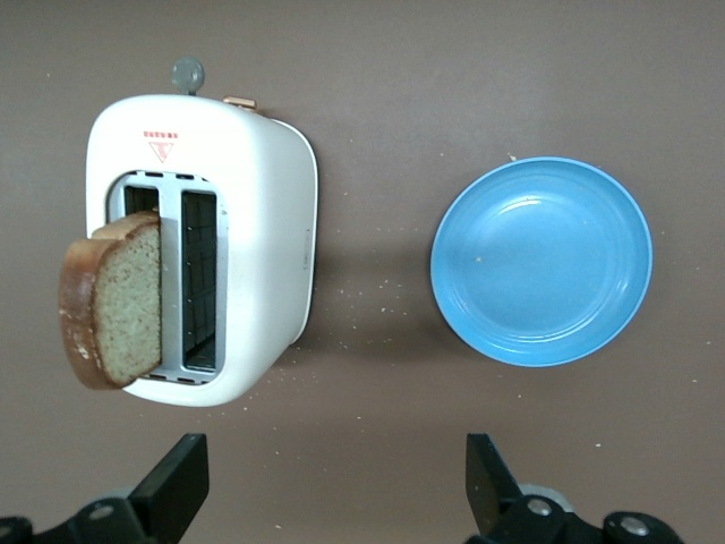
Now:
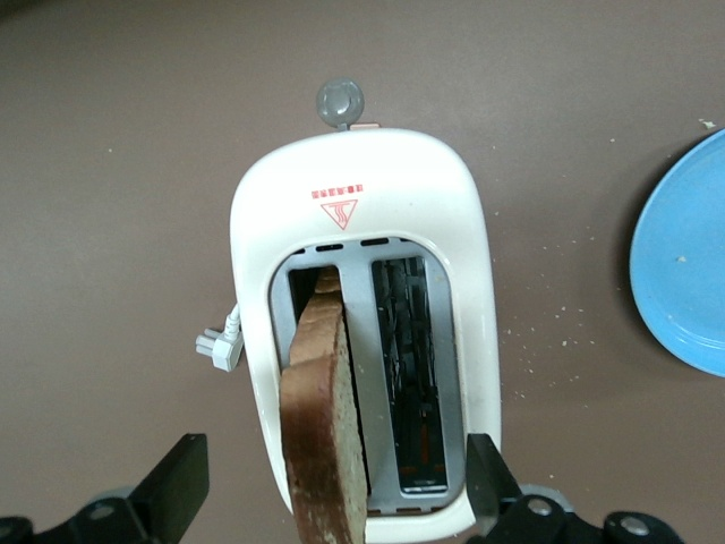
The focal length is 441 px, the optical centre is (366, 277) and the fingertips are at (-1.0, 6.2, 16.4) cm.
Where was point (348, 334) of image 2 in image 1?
[160, 241]
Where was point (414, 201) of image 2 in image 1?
[212, 153]
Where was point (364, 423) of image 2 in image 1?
[163, 310]
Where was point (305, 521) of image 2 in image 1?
[66, 335]
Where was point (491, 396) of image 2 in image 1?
[249, 303]
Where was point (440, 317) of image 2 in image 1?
[223, 241]
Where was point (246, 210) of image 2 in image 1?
[100, 135]
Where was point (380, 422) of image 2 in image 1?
[172, 309]
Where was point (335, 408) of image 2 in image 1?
[110, 272]
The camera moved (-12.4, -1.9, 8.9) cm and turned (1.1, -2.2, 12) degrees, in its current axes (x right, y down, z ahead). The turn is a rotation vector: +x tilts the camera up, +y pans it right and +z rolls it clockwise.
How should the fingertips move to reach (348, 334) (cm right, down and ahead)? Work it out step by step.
In image 1: (160, 241)
Lens distortion: small
Corrected for the turn = (160, 241) rotated by (-1.1, 2.2, -12) degrees = (178, 291)
Disparity in x = 178 − 348 = -170 px
Pixels from centre = 178 − 366 = -188 px
Depth = (focal length × move right − pixels from centre × move ahead) ÷ disparity = (441 × (-12.4) − (-188) × 8.9) ÷ (-170) = (-5468.4 − (-1673.2)) ÷ (-170) = -3795.2 ÷ (-170) = 22.3 cm
Right of the camera = (x − centre x) × depth ÷ focal length = (348 − 366) × 22.3 ÷ 441 = -0.9 cm
Down from the camera = (y − centre y) × depth ÷ focal length = (334 − 277) × 22.3 ÷ 441 = 2.9 cm
From the fingertips = (right, down, depth) − fingertips = (-0.9, 2.9, 22.3) − (-1.0, 6.2, 16.4) = (0.1, -3.3, 5.9) cm
Would closing now pinch that exact spot? no
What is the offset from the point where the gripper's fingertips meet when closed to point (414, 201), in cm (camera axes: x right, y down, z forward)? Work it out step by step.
In image 1: (212, 153)
Lens distortion: small
Corrected for the turn = (212, 153) rotated by (-1.1, 2.2, -12) degrees = (210, 196)
Disparity in x = 210 − 414 = -204 px
Pixels from centre = 210 − 366 = -156 px
Depth = (focal length × move right − pixels from centre × move ahead) ÷ disparity = (441 × (-12.4) − (-156) × 8.9) ÷ (-204) = (-5468.4 − (-1388.4)) ÷ (-204) = -4080 ÷ (-204) = 20.0 cm
Right of the camera = (x − centre x) × depth ÷ focal length = (414 − 366) × 20.0 ÷ 441 = 2.2 cm
Down from the camera = (y − centre y) × depth ÷ focal length = (201 − 277) × 20.0 ÷ 441 = -3.4 cm
From the fingertips = (right, down, depth) − fingertips = (2.2, -3.4, 20.0) − (-1.0, 6.2, 16.4) = (3.2, -9.6, 3.6) cm
Would closing now pinch that exact spot? no
